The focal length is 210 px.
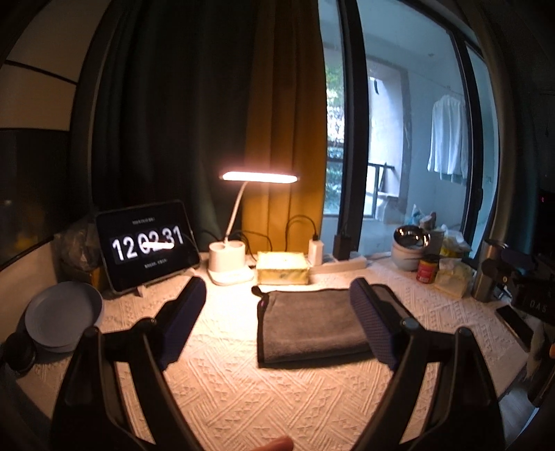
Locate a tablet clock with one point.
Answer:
[145, 243]

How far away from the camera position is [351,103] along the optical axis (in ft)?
2.31

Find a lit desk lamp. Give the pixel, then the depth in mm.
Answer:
(232, 267), 517 mm

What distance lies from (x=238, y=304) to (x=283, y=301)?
91mm

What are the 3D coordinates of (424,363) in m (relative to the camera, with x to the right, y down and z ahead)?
(0.049, 0.046, 0.046)

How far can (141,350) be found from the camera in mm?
53

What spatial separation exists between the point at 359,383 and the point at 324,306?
0.19 metres

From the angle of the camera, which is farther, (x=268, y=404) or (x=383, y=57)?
(x=383, y=57)

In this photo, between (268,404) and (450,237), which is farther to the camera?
(450,237)

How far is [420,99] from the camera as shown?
125.1 centimetres

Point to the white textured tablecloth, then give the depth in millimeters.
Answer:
(225,382), 223 millimeters

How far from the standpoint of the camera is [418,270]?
49.4 cm

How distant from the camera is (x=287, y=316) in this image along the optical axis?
365 mm

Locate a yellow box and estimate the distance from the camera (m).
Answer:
(283, 272), 0.481 m

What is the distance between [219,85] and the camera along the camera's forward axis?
505 mm

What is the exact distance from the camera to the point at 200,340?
295mm

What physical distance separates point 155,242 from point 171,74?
19.45 inches

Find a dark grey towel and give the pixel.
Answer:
(309,323)

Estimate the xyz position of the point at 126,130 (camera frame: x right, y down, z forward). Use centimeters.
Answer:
(-43.9, -27.7, 46.5)

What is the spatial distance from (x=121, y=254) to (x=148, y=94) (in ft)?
1.50

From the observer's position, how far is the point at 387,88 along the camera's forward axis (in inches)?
48.84

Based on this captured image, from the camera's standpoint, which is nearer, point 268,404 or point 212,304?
point 268,404
